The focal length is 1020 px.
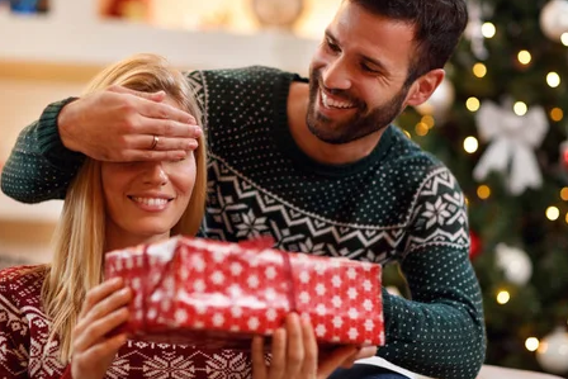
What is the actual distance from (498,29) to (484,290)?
2.77 feet

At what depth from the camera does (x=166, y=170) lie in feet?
4.90

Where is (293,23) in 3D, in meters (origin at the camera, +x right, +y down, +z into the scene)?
(0.04, -0.69, 4.21)

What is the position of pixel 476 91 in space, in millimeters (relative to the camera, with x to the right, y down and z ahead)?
(614, -312, 3259)

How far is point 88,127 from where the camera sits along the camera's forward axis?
4.77 ft

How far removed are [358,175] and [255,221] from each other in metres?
0.22

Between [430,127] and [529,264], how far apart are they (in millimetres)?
529

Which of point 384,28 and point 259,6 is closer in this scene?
point 384,28

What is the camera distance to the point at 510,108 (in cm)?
327

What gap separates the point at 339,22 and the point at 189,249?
0.84 m

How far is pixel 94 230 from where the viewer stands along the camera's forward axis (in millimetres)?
1509

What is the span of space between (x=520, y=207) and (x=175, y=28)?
1.56 m

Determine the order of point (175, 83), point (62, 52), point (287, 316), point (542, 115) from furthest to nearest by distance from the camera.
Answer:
point (62, 52) > point (542, 115) > point (175, 83) > point (287, 316)

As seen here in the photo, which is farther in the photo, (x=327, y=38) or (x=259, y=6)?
(x=259, y=6)

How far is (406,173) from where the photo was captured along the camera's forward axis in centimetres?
195

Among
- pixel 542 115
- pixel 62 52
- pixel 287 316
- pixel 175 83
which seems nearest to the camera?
pixel 287 316

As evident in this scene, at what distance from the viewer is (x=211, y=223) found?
6.44 ft

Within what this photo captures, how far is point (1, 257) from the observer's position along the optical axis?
2.46m

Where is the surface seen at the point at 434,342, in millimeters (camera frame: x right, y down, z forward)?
(239, 244, 1627)

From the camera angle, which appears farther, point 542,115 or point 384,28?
point 542,115

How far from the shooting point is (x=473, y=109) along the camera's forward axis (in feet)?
10.8

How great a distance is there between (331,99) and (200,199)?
34cm

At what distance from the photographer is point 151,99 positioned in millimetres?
1455
